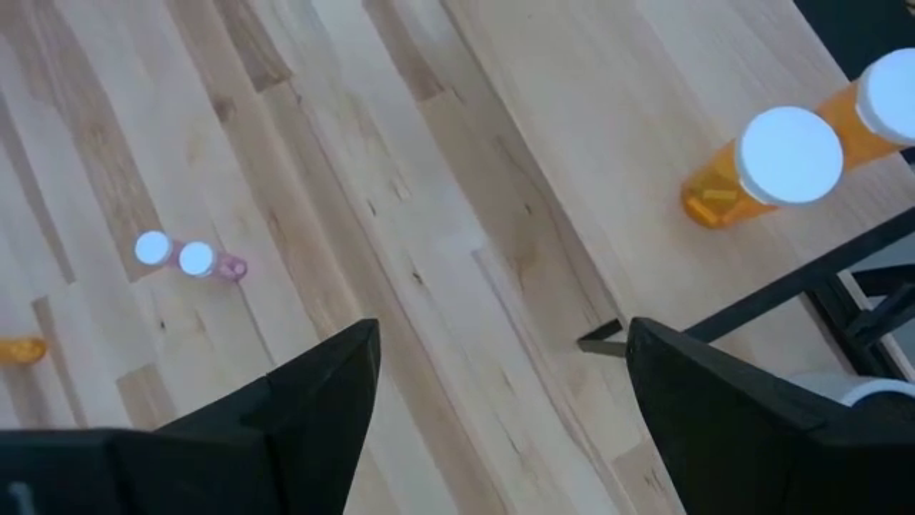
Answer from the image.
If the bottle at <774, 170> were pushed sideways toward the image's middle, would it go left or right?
left
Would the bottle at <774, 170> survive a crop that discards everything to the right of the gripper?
no
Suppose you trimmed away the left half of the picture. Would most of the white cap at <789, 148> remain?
yes
